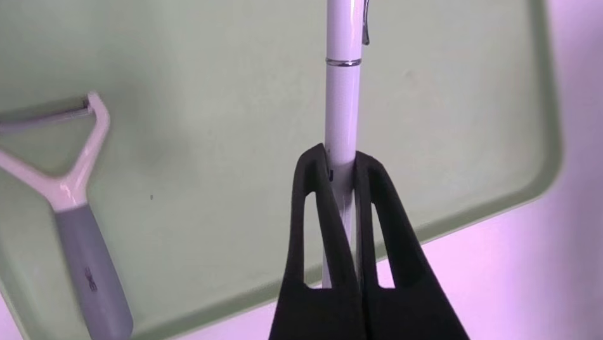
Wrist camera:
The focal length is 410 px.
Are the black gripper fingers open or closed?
Closed on an object

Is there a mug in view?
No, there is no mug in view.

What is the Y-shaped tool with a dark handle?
A peeler

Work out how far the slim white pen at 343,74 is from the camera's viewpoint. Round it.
Approximately 10cm

